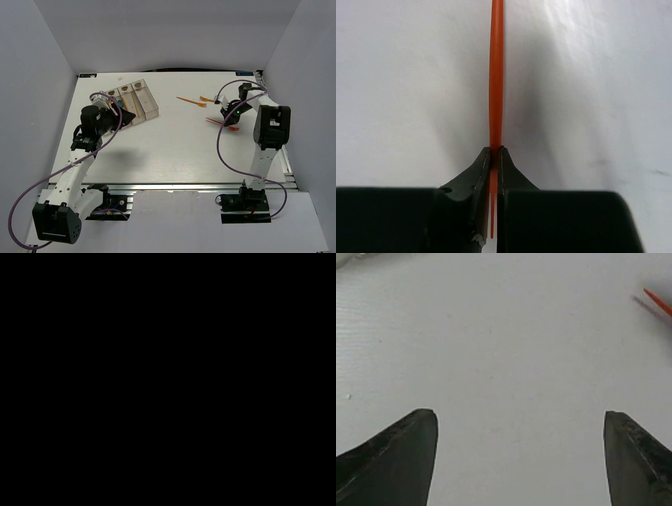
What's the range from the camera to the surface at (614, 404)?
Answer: Depth: 50.5 cm.
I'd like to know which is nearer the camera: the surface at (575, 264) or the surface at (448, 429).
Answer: The surface at (448, 429) is nearer the lens.
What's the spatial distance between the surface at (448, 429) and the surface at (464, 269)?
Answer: About 13.4 cm apart.
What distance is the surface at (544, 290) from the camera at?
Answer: I'd estimate 46.0 cm.
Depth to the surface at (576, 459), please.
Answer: Looks like 46.0 cm.
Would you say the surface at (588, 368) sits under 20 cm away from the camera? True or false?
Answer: false
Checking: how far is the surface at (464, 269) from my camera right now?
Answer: The camera is 40.6 cm from the surface at (464, 269).
